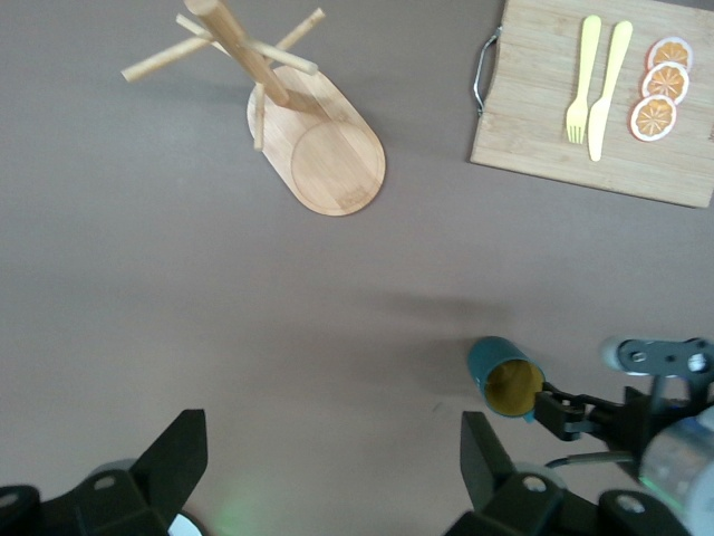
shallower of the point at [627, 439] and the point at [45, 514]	The point at [45, 514].
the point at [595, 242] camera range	0.610 m.
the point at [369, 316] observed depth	0.632 m.
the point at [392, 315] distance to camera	0.631 m.
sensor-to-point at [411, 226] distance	0.612 m.
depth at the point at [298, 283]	0.627 m.
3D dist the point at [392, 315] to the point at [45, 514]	0.543 m.
